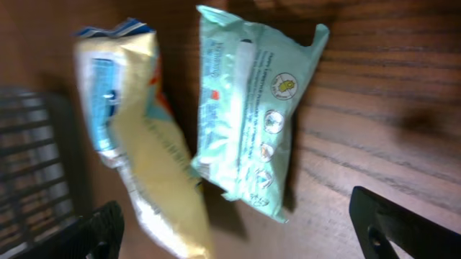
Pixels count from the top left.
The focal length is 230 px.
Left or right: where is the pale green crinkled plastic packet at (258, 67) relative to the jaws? right
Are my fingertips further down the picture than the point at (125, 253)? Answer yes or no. no
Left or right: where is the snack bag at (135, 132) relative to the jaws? left
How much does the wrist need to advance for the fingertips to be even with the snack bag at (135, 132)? ~89mm
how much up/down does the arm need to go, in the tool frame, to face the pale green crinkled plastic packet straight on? 50mm up
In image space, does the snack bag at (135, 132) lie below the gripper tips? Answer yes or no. no
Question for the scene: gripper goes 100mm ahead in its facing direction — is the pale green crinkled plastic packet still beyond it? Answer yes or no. no
